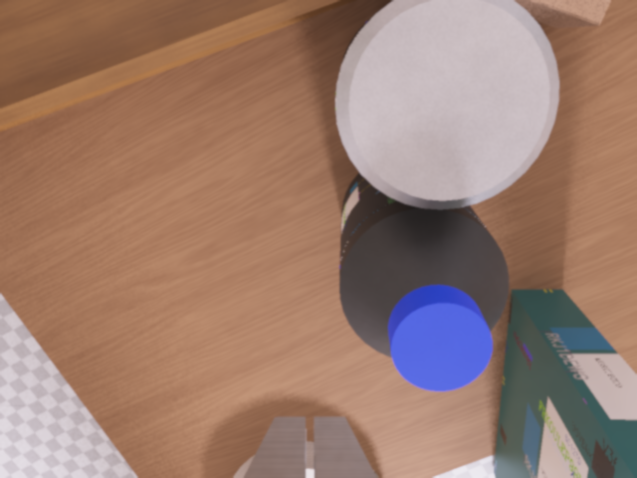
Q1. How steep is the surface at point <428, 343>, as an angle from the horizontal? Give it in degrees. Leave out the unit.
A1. 0

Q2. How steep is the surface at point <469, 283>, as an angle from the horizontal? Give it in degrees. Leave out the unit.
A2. 57

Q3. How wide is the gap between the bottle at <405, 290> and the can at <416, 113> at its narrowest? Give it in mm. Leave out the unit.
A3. 5

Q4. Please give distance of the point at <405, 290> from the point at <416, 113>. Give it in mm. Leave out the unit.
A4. 56

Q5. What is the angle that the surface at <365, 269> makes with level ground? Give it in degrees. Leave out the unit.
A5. 57

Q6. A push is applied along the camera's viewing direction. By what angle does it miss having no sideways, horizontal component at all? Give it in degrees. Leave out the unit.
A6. 19

